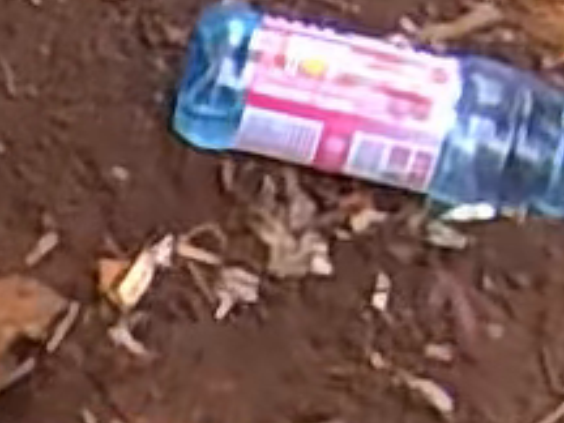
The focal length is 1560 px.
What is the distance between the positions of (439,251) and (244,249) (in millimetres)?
92

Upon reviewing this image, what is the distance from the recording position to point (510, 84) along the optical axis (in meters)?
0.710

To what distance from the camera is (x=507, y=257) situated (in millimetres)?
716

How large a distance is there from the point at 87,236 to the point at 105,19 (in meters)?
0.150

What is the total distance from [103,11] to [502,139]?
20.8 cm

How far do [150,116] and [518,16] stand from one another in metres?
0.232

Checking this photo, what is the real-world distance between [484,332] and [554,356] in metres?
0.031

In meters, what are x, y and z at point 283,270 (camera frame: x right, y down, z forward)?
(0.000, 0.026, 0.683)

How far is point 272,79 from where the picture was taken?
69.2 cm

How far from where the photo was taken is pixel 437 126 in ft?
2.290

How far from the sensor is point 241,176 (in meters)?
0.709

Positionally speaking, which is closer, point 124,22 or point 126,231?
point 126,231

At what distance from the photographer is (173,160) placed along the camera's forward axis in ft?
2.321

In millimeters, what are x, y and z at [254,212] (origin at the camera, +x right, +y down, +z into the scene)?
(-12, 1, 698)

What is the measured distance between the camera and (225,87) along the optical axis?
0.693m

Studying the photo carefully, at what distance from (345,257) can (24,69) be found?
0.581 feet

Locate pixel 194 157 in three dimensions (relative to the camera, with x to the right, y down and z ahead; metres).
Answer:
(-0.040, -0.024, 0.709)

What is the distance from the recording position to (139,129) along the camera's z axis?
0.717 metres

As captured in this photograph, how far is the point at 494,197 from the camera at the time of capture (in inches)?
28.34
